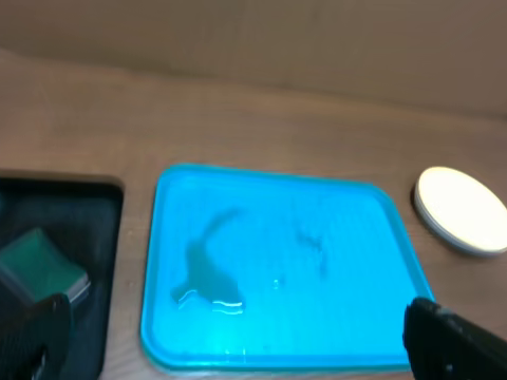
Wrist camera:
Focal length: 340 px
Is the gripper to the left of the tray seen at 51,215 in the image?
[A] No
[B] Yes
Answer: [A] No
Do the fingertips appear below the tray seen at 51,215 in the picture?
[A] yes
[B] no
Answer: [A] yes
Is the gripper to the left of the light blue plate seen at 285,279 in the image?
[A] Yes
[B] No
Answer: [A] Yes
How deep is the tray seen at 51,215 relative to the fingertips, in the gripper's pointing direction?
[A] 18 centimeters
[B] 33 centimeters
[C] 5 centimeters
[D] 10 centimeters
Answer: [B] 33 centimeters
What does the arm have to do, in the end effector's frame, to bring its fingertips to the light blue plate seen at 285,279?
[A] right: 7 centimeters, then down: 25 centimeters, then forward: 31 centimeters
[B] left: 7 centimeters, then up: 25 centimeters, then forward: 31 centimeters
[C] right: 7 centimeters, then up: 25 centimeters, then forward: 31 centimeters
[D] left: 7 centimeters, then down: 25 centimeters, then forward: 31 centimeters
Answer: [A] right: 7 centimeters, then down: 25 centimeters, then forward: 31 centimeters
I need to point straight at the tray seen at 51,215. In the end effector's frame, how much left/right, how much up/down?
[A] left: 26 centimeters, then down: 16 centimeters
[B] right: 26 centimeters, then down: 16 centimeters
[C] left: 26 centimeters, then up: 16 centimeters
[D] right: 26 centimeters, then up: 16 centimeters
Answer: [A] left: 26 centimeters, then down: 16 centimeters
